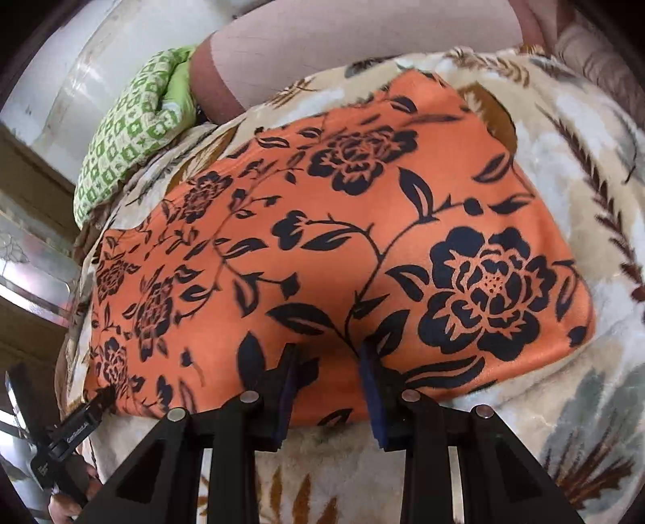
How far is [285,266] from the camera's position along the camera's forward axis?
0.14 m

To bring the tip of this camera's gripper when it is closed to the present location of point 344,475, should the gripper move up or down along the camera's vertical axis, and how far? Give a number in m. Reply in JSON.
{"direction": "down", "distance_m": 0.063}

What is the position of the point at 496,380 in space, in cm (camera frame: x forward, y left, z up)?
(8.9, -7.9, -4.5)

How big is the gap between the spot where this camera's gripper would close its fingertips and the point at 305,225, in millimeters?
75

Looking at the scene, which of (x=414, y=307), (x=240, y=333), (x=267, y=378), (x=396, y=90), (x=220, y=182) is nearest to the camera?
(x=267, y=378)

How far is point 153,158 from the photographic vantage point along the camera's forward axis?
371 mm

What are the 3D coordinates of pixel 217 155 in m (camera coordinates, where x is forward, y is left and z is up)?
(0.306, 0.162, 0.190)

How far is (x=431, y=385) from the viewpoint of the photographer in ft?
0.32

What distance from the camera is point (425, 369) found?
10.1 centimetres

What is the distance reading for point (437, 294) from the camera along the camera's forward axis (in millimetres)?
110

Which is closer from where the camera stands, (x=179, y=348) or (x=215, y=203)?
(x=179, y=348)

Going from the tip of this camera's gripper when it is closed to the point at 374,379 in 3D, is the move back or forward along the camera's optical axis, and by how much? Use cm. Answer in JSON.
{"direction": "back", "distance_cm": 4.4}

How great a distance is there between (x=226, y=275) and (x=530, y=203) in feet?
0.63

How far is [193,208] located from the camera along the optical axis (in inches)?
8.93

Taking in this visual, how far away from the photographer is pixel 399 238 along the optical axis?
121 mm

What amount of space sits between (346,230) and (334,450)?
11.9 centimetres

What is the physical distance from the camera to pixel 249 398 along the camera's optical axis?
72 mm

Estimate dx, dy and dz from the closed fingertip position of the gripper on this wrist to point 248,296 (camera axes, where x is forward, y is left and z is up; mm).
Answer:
(11, 47, 29)

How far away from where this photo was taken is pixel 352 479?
9.8 cm

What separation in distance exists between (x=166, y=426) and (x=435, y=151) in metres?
0.18

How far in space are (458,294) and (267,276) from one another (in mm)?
103

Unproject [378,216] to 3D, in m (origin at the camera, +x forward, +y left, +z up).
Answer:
(0.129, -0.028, 0.036)

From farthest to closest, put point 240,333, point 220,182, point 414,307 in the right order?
point 220,182 → point 240,333 → point 414,307

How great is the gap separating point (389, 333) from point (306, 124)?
8.05 inches

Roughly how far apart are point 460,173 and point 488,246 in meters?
0.05

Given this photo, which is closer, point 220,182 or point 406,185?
point 406,185
